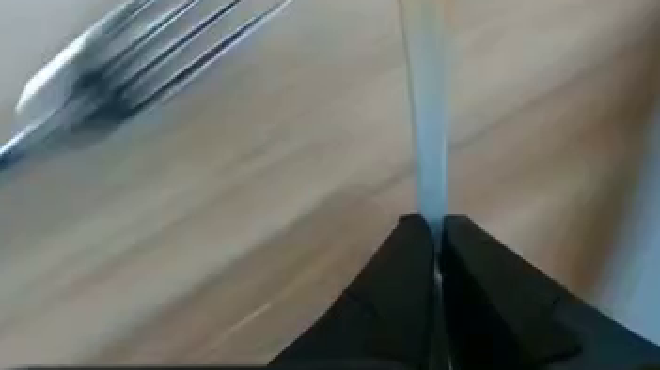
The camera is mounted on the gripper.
Q: Compare the depth of pixel (330, 301) and pixel (126, 79); which is closer to the camera?
A: pixel (126, 79)
Q: the camera and the fork at (128, 47) less than 360 mm apart? Return a boolean.
A: true
Q: What's the distance from my viewpoint to pixel (644, 55), in millimeters?
A: 218 mm
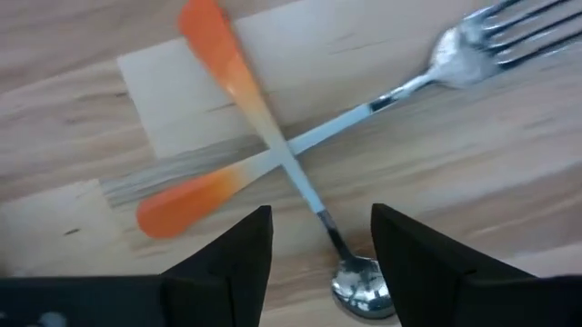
Q: the camera and the fork at (364, 109) less than 200 mm apart? Return a boolean.
A: true
Q: What's the distance from my viewpoint to pixel (74, 51), in millimeters?
A: 117 mm
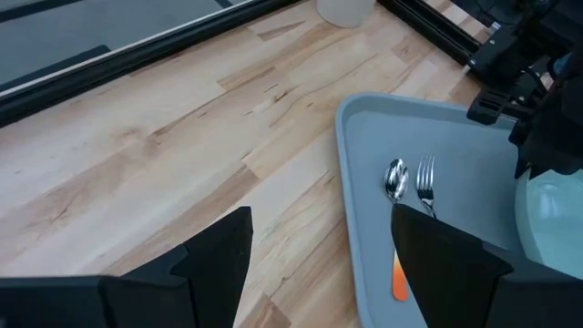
Q: the camera and the spoon at (395, 178) less than 200 mm apart? Return a boolean.
A: false
Q: What's the distance from my viewpoint to pixel (566, 18), in millimeters?
A: 438 mm
